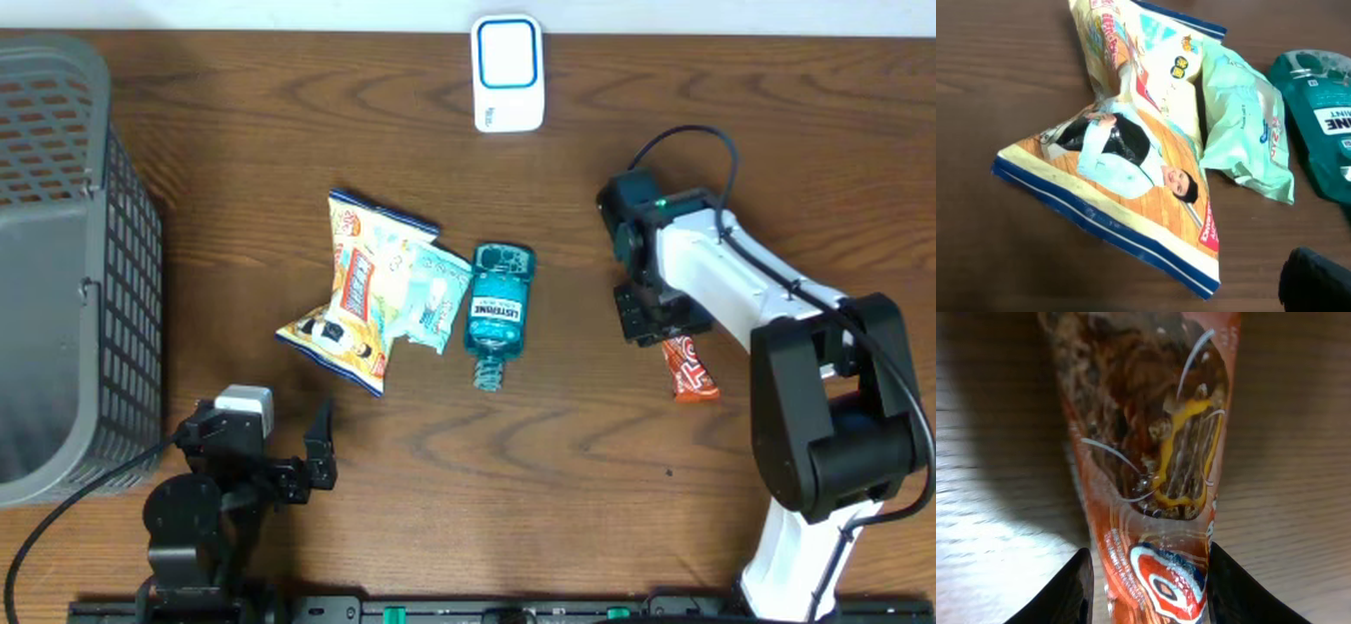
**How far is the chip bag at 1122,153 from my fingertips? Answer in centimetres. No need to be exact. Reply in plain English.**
Distance from the fingertips to the chip bag at 1122,153: 10 cm.

